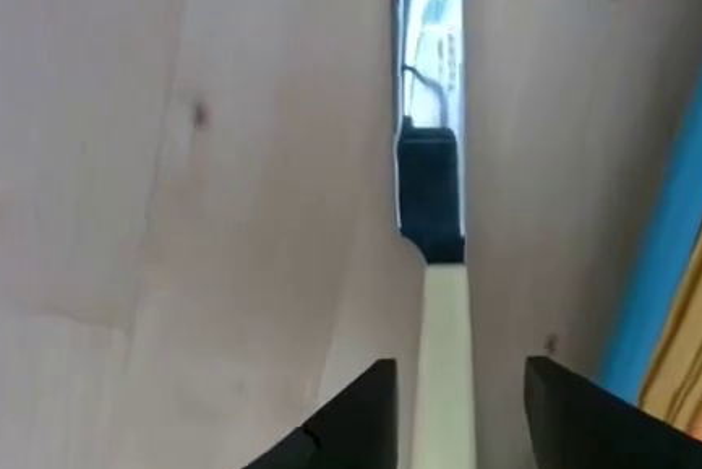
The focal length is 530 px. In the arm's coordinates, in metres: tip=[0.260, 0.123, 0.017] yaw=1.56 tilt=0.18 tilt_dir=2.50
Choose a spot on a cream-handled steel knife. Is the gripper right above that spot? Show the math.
Cream-handled steel knife: pixel (436, 310)
Spot straight below the gripper: (442, 347)
Offset right in the picture ≈ -0.001 m
Offset up in the picture ≈ 0.008 m
Picture right, in the arm's axes = (cos(yaw), sin(yaw)) = (cos(1.56), sin(1.56)) = (0.011, 1.000)
Picture up, in the arm's axes = (-sin(yaw), cos(yaw)) = (-1.000, 0.011)
Move = offset right × picture right + offset up × picture up = -0.001 × (0.011, 1.000) + 0.008 × (-1.000, 0.011) = (-0.008, -0.001) m
New position = tip + move = (0.260, 0.123) + (-0.008, -0.001) = (0.252, 0.122) m
Length of the move = √((-0.008)² + (-0.001)²) = 0.008 m
Lined up (within 0.02 m)? 0.008 < 0.02, so yes
